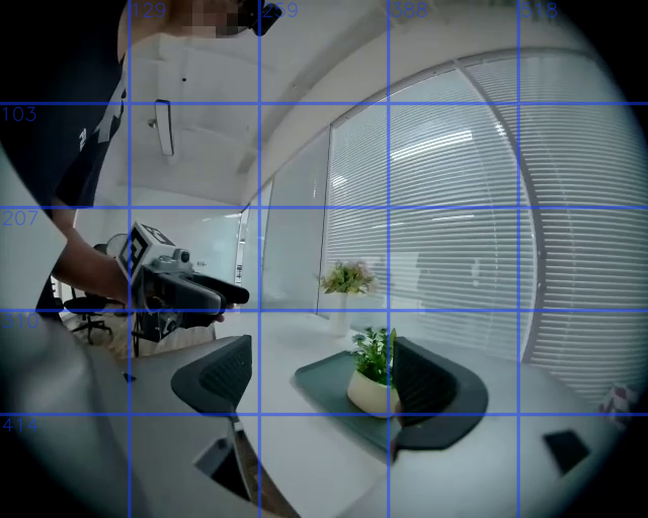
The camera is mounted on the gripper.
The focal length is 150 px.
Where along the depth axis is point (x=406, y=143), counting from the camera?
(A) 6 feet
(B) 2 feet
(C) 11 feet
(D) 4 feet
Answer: (B)
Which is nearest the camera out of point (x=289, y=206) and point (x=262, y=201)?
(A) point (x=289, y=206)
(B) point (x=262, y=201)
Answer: (A)
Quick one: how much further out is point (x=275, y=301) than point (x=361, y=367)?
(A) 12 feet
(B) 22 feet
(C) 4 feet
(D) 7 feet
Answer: (C)
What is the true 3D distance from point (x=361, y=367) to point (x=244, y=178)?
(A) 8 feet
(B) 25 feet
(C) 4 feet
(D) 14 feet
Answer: (D)
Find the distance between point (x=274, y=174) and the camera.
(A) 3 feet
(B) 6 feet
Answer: (B)
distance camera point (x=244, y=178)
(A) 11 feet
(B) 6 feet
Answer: (A)
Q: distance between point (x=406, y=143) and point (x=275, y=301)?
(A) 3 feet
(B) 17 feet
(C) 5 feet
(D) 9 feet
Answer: (C)
